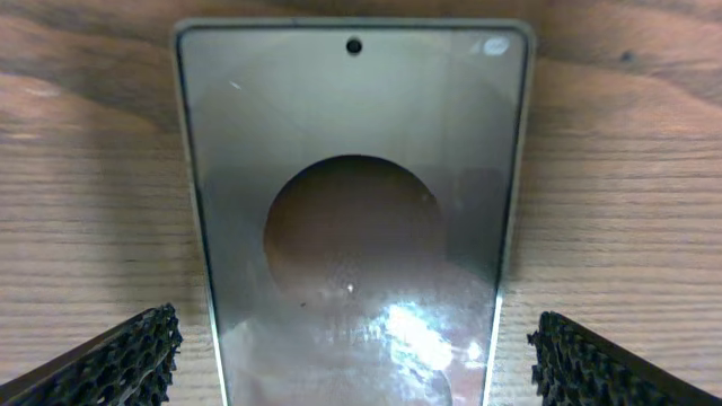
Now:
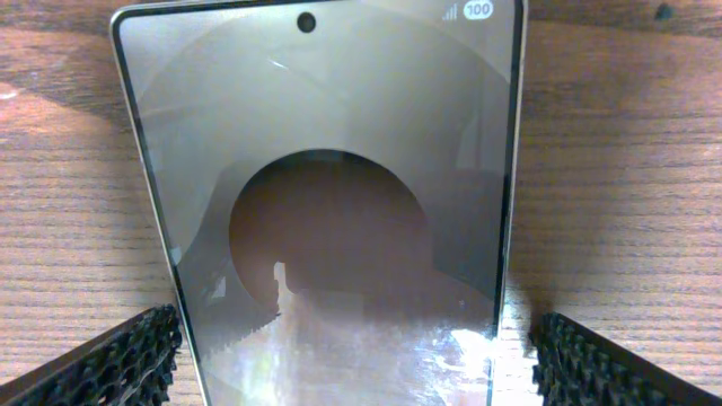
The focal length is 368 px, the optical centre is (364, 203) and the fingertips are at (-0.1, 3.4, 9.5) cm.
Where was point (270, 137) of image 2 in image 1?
[313, 142]
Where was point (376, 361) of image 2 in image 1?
[390, 345]
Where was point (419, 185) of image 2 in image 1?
[438, 188]
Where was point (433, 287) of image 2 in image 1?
[444, 277]
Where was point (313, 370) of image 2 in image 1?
[331, 356]
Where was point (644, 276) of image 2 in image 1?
[607, 268]
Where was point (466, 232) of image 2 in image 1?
[474, 230]
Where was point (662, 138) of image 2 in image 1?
[623, 155]
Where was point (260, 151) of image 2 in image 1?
[302, 154]
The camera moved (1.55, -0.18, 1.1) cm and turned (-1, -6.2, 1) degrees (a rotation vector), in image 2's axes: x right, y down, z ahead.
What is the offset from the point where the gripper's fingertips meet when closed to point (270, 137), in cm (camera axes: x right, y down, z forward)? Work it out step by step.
Match in image 1: (313, 142)
Lens distortion: small
With the camera's turn undone = (313, 142) rotated by (1, 6.2, -1) degrees = (352, 137)
Disparity in x = 352 - 270 = 82 px
Pixels from centre = 352 - 364 = -12 px
Depth = (focal length * move right - pixels from centre * move ahead) / disparity = (368 * 1.55 - (-12) * 1.1) / 82 = (570.4 - (-13.2)) / 82 = 583.6 / 82 = 7.1 cm
Right of the camera = (x - centre x) * depth / focal length = (270 - 364) * 7.1 / 368 = -1.8 cm
Down from the camera = (y - centre y) * depth / focal length = (137 - 203) * 7.1 / 368 = -1.3 cm
From the fingertips = (right, down, depth) - fingertips = (-1.8, -1.3, 7.1) - (-0.1, 3.4, 9.5) = (-1.7, -4.7, -2.4) cm
Is that point where the fingertips would close? no
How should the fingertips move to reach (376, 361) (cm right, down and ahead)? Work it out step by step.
Match in image 1: (390, 345)
Lens distortion: small
With the camera's turn undone = (390, 345) rotated by (1, 6.2, -1) degrees = (433, 339)
Disparity in x = 433 - 376 = 57 px
Pixels from centre = 433 - 364 = 69 px
Depth = (focal length * move right - pixels from centre * move ahead) / disparity = (368 * 1.55 - 69 * 1.1) / 57 = (570.4 - 75.9) / 57 = 494.5 / 57 = 8.7 cm
Right of the camera = (x - centre x) * depth / focal length = (376 - 364) * 8.7 / 368 = 0.3 cm
Down from the camera = (y - centre y) * depth / focal length = (361 - 203) * 8.7 / 368 = 3.7 cm
From the fingertips = (right, down, depth) - fingertips = (0.3, 3.7, 8.7) - (-0.1, 3.4, 9.5) = (0.4, 0.3, -0.8) cm
Is that point where the fingertips would close? yes
